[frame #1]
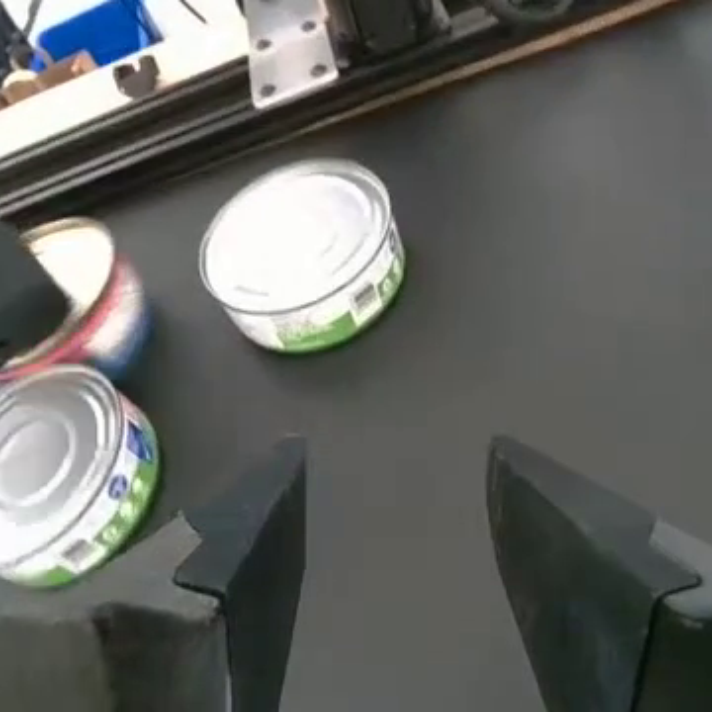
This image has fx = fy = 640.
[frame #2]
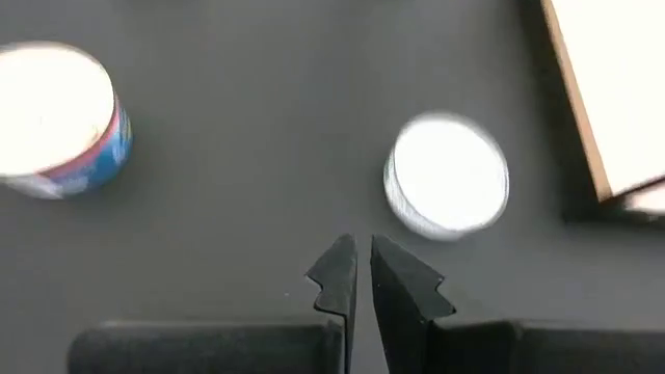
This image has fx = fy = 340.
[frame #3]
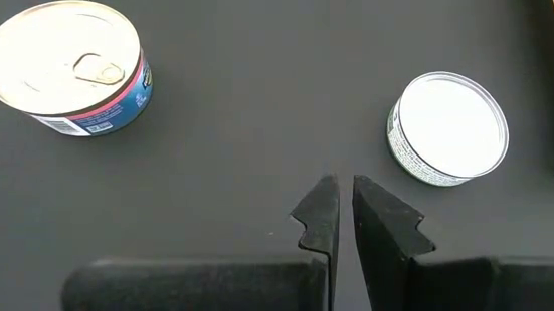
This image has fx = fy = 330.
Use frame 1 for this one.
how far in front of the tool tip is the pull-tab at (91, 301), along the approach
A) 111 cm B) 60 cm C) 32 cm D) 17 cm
D
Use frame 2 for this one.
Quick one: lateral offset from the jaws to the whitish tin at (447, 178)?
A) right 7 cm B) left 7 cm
A
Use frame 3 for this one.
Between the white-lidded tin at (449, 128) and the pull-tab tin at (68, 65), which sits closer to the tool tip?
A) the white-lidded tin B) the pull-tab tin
A
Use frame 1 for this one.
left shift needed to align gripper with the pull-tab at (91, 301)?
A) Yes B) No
A
